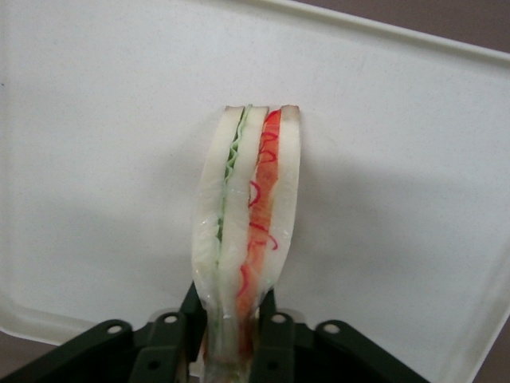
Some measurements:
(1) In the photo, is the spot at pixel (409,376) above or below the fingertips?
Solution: below
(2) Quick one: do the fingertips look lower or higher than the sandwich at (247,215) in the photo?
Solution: lower
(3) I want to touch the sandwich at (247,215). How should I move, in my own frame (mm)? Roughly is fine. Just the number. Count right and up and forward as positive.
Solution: [8, 46, -14]
